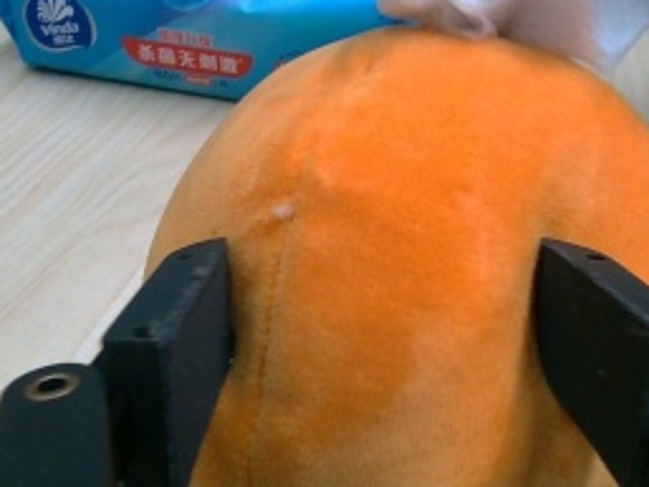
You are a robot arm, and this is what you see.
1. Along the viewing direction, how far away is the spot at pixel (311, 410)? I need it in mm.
About 80 millimetres
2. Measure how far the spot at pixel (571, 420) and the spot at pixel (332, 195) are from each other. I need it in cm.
About 5.3 centimetres
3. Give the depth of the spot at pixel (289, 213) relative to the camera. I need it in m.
About 0.086 metres
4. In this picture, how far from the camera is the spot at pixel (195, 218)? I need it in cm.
About 10.1 centimetres
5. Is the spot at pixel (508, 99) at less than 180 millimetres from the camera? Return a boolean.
True
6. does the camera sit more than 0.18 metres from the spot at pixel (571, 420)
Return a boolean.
False
